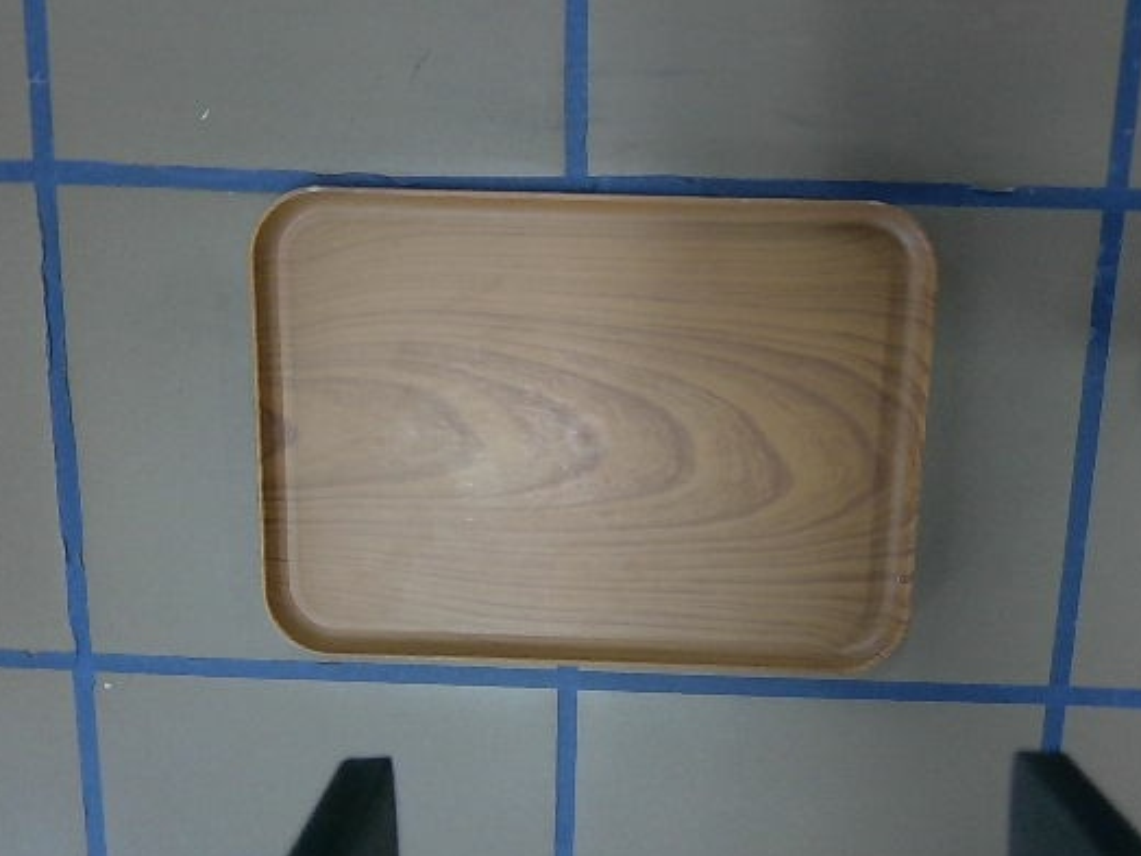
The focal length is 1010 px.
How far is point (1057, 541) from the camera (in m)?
0.484
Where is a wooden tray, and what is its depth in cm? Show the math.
Pixel: (595, 430)
Opposite edges: (260, 415), (922, 440)
Apparent span = sqrt((922 - 260)^2 + (440 - 415)^2) = 662 px
True span ≈ 31.1 cm
Distance = focal length * true span / apparent span = 1010 * 31.1 / 662 = 47.4 cm
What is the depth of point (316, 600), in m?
0.494
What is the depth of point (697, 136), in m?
0.452
